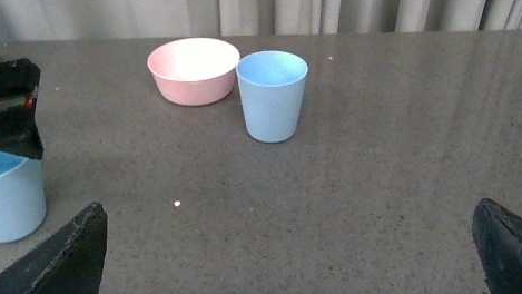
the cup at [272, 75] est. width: 6.3 centimetres
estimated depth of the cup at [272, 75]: 50.9 centimetres
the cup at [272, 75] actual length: 10.2 centimetres
